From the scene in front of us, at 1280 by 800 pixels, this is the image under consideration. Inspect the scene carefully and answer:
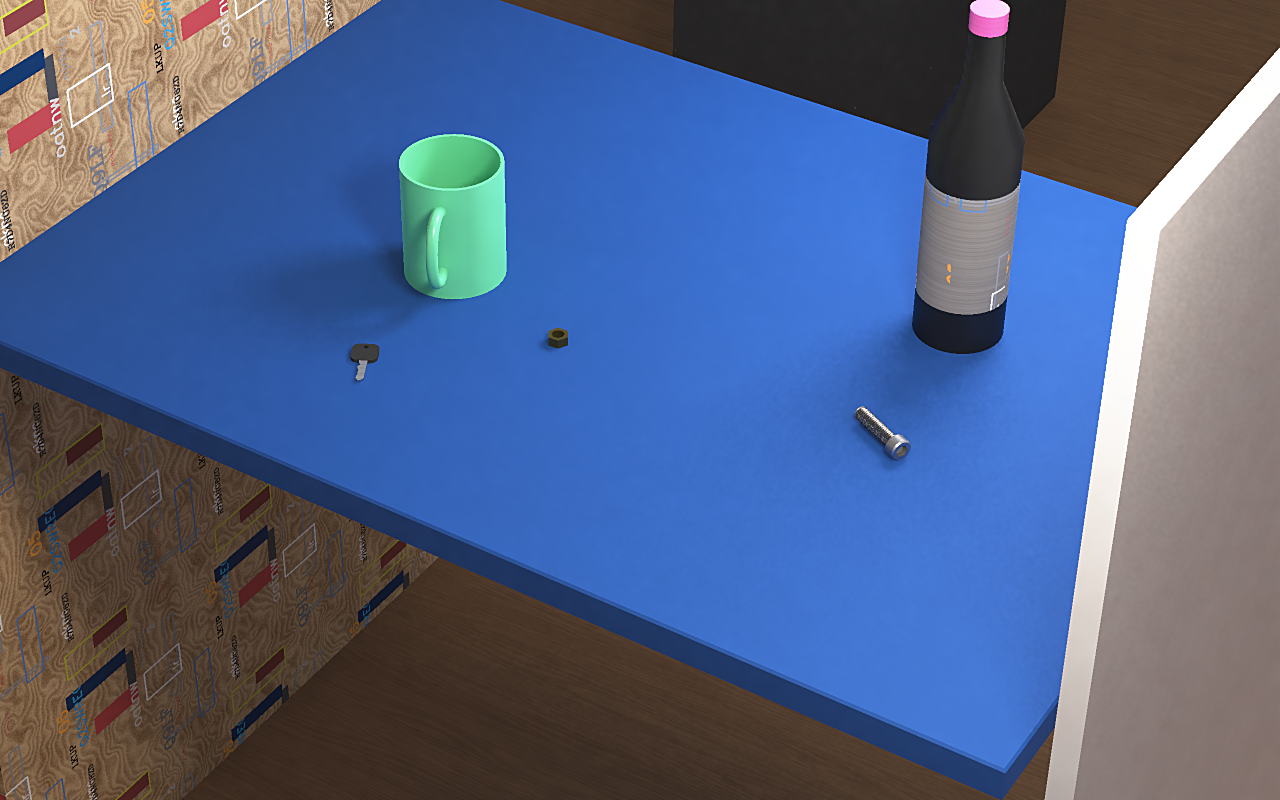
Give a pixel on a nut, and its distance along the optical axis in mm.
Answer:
(557, 338), 2256 mm

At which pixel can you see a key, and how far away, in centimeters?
(364, 357), 224.1 centimeters

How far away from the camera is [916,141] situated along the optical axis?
2.522 metres

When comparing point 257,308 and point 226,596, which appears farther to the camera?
point 226,596

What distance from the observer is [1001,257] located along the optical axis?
2214 mm

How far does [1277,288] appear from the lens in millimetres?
1855

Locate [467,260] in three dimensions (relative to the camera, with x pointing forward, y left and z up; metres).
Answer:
(2.292, 0.144, 0.116)

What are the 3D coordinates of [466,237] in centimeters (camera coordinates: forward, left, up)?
(227.8, 14.4, 13.5)

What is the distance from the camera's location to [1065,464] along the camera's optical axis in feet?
7.040

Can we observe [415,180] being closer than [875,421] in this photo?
No

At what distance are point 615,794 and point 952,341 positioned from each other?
85.8 centimetres

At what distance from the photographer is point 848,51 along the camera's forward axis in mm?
3476

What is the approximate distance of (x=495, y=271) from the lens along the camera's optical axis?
7.608 ft

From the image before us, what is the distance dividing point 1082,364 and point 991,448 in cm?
14.1

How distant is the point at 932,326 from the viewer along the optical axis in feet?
7.398

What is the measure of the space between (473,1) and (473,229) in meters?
0.512

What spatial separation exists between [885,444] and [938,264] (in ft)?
0.547

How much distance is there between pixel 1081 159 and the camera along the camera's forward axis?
3933mm
